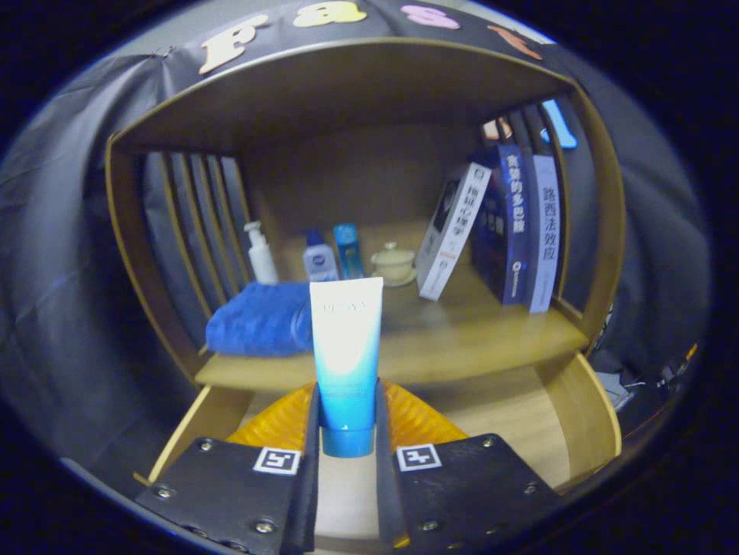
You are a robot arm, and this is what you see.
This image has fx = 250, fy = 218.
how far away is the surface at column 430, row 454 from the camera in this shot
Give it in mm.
59 millimetres

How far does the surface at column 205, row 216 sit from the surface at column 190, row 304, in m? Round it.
0.41 metres

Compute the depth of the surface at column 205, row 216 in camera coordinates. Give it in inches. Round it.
14 inches

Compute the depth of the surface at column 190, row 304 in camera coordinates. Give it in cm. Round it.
59 centimetres

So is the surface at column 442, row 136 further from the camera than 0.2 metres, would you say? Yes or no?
Yes

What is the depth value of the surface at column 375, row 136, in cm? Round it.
45 centimetres

